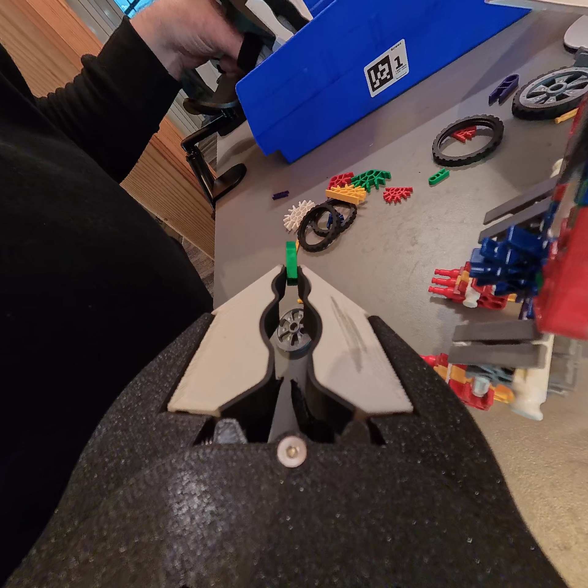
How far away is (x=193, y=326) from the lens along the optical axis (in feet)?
0.292

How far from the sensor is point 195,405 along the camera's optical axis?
0.064 metres

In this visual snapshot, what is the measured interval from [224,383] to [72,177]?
24.4 cm

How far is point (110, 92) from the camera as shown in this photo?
324mm

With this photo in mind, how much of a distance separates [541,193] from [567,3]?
0.274 feet

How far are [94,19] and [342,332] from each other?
554.5cm

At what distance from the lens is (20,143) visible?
0.185 m

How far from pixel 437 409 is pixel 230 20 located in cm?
40.5

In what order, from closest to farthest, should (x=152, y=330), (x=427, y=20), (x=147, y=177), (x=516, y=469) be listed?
(x=516, y=469) < (x=152, y=330) < (x=427, y=20) < (x=147, y=177)

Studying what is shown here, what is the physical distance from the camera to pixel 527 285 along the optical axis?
7.8 centimetres

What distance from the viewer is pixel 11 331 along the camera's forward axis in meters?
0.129

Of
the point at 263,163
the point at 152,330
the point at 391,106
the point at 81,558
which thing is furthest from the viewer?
the point at 263,163

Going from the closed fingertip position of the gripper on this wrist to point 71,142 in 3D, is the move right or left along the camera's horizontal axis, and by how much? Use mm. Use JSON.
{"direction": "left", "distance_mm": 219}

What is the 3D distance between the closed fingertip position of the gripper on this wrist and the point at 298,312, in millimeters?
57

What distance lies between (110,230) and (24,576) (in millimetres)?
219

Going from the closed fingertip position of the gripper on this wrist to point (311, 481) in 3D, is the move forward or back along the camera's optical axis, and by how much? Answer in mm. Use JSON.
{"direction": "back", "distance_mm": 105}

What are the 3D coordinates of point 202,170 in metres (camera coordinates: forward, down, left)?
(0.451, -0.227, 0.168)

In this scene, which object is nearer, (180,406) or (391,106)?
(180,406)

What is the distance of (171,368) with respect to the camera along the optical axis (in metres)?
0.074

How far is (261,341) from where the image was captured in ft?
0.273

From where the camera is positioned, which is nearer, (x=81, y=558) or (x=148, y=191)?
(x=81, y=558)

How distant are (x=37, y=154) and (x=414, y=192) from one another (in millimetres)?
298

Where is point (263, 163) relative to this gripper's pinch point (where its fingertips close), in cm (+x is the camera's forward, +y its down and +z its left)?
(22.2, -18.3, 4.7)

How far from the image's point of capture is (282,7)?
0.952ft

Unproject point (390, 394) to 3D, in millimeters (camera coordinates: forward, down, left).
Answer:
(67, 27, -26)

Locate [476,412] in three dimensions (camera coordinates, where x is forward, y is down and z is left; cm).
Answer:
(11.8, 5.6, -8.7)

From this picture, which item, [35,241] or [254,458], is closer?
[254,458]
